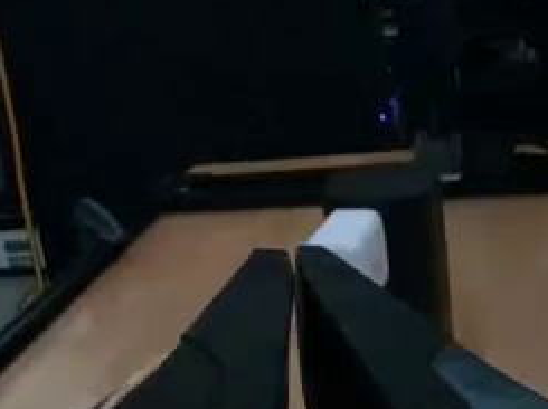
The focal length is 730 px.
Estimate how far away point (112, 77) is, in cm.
150.3
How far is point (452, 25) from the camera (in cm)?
53.4
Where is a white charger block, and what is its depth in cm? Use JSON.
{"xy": [350, 235], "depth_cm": 33.6}
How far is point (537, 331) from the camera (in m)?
0.49
